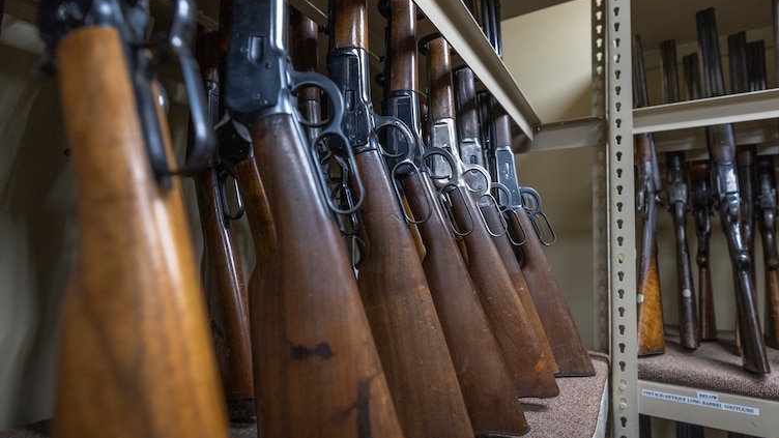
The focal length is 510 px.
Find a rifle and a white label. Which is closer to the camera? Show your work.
Rifle: pixel (223, 230), depth ≈ 68.0 cm
White label: pixel (702, 401), depth ≈ 100.5 cm
Comparison: 68.0 < 100.5
Closer to the camera: rifle
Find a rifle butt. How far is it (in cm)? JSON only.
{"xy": [408, 326], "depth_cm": 55.5}
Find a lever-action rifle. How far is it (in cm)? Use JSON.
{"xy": [444, 245], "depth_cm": 66.7}
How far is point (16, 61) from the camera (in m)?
0.64
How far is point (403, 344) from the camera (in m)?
0.55
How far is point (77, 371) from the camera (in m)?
0.31
